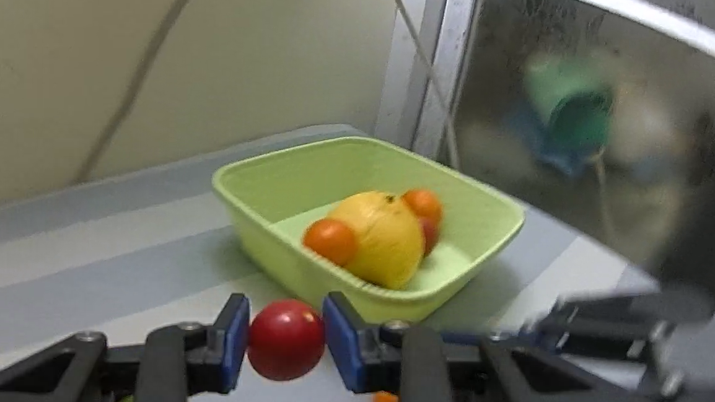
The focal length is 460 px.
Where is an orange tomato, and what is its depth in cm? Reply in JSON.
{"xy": [331, 240], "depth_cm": 24.8}
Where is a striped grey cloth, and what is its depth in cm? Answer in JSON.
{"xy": [114, 256], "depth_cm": 30.6}
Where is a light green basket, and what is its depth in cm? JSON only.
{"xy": [276, 194], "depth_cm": 35.9}
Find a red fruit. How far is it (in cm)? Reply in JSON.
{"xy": [287, 329], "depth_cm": 13.8}
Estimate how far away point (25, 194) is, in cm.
37.2
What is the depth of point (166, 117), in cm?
44.4
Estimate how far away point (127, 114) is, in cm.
41.3
